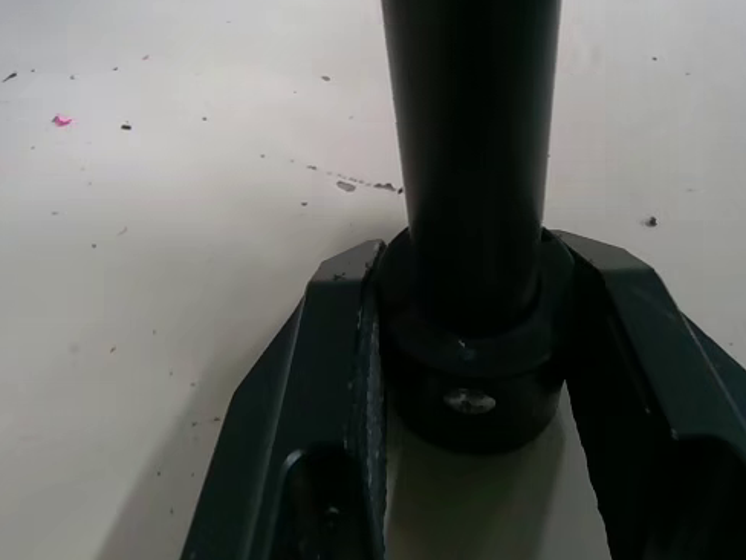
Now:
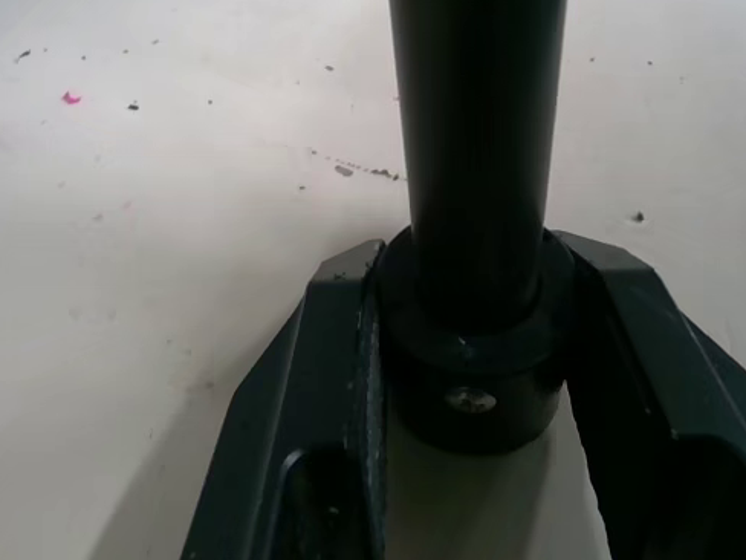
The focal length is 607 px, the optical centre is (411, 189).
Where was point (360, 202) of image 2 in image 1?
[362, 217]
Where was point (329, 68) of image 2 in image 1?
[325, 78]
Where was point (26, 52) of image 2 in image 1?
[13, 74]
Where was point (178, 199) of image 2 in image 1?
[174, 222]
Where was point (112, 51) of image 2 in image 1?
[102, 68]
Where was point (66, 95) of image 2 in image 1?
[56, 118]
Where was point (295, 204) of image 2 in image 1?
[296, 221]
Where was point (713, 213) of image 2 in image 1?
[727, 213]
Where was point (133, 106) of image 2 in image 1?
[126, 125]
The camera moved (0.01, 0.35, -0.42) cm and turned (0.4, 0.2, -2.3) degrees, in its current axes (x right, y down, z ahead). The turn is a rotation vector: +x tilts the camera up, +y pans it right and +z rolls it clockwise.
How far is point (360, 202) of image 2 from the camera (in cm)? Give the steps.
Same point in image 1: (362, 217)
Lens distortion: small
With the camera's turn undone = (362, 217) rotated by (-0.4, -0.2, 2.3) degrees = (359, 219)
Shift in y = 219 - 202 = 17 px
Pixels from centre = 219 - 189 = 30 px
Depth = (focal length * move down - pixels from centre * move ahead) / shift = (607 * 0.35 - 30 * (-0.42)) / 17 = (212.45 - (-12.6)) / 17 = 225.05 / 17 = 13.2 cm
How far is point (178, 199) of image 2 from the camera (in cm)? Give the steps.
Same point in image 1: (174, 222)
Lens distortion: small
With the camera's turn undone = (174, 222) rotated by (-0.4, -0.2, 2.3) degrees = (170, 217)
Shift in y = 217 - 199 = 18 px
Pixels from centre = 217 - 189 = 28 px
Depth = (focal length * move down - pixels from centre * move ahead) / shift = (607 * 0.35 - 28 * (-0.42)) / 18 = (212.45 - (-11.76)) / 18 = 224.21 / 18 = 12.5 cm
